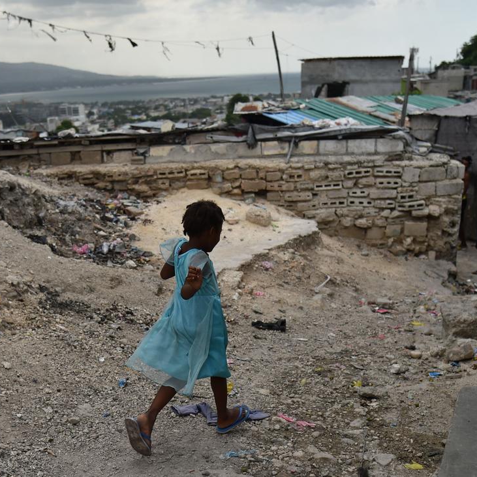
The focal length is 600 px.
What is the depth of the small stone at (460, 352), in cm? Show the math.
Edge pixels: (445, 353), (475, 349)
Physical size ≈ 21.6 cm
Apparent size = √((475 - 445)² + (353 - 349)²) = 30 px
Distance from the camera = focal length × physical size / apparent size = 600 × 21.6 / 30 = 432.0 cm
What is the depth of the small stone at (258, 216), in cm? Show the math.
Edge pixels: (245, 217), (272, 217)
Physical size ≈ 35.0 cm
Apparent size = 272 - 245 = 27 px
Distance from the camera = focal length × physical size / apparent size = 600 × 35.0 / 27 = 777.8 cm
